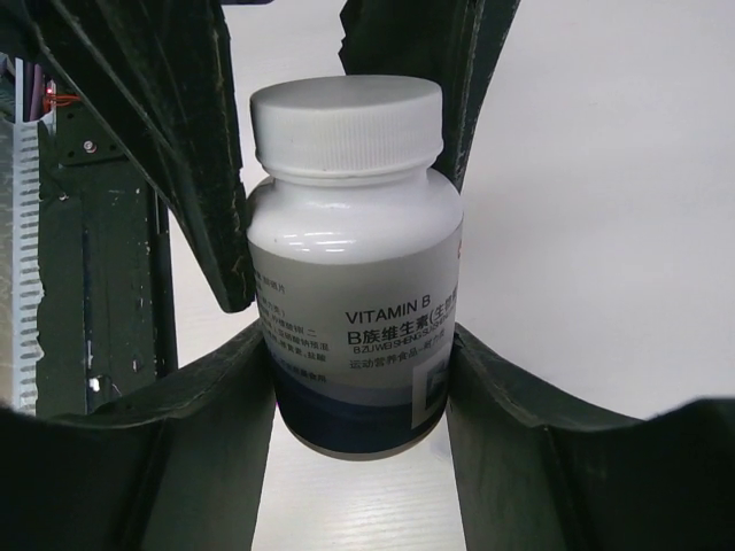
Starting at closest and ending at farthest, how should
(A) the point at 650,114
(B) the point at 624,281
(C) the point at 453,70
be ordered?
(C) the point at 453,70 < (B) the point at 624,281 < (A) the point at 650,114

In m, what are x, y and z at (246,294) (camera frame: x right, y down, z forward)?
(-0.028, 0.004, 0.104)

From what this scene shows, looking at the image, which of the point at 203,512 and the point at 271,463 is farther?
the point at 271,463

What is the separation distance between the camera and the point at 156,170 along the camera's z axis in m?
0.10

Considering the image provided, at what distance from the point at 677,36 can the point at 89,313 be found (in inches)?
23.57

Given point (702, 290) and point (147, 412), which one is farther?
point (702, 290)

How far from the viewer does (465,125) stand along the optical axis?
0.11 metres

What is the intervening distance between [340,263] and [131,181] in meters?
0.40

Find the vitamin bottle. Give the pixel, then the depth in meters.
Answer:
(354,230), 0.084 meters

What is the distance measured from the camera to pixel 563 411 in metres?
0.07

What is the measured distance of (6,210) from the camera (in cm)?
41.7

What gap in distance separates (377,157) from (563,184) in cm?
36.5

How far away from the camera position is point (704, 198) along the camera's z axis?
15.31 inches

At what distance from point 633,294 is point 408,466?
0.24 m

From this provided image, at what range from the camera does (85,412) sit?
14.78 inches

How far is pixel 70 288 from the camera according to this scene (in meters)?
0.40

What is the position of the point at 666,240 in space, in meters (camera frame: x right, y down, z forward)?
(0.256, -0.030, 0.383)

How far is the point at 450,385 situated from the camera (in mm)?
126
